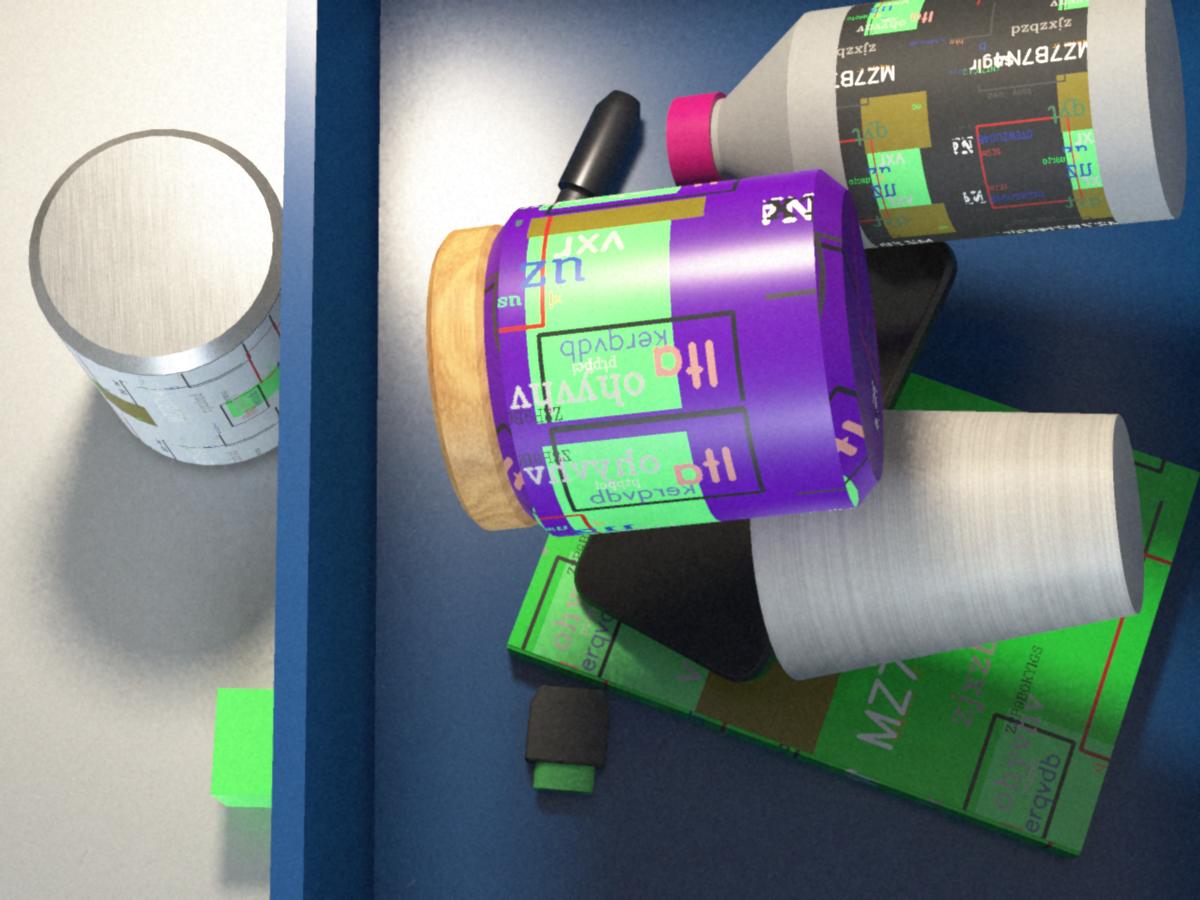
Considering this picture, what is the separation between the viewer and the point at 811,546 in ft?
2.07

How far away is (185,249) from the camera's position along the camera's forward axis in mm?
676

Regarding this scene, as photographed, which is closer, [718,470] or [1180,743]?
[718,470]

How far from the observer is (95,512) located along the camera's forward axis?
2.525 feet

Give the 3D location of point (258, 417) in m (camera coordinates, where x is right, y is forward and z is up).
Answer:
(-0.105, 0.735, 0.010)

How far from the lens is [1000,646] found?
740mm

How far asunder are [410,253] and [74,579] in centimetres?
15.1

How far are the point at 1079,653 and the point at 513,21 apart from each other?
28.2cm

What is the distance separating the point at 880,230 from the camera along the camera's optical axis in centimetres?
66.8

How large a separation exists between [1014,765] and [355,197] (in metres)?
0.26

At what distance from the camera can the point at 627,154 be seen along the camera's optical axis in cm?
79.6

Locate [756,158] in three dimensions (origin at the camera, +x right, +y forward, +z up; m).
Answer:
(0.044, 0.672, 0.082)

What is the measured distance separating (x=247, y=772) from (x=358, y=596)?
0.06 meters

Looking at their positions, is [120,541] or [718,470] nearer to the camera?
[718,470]

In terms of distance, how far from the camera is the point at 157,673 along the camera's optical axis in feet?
2.48

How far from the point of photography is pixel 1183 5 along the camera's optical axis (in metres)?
0.81

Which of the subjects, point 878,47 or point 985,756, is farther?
point 985,756
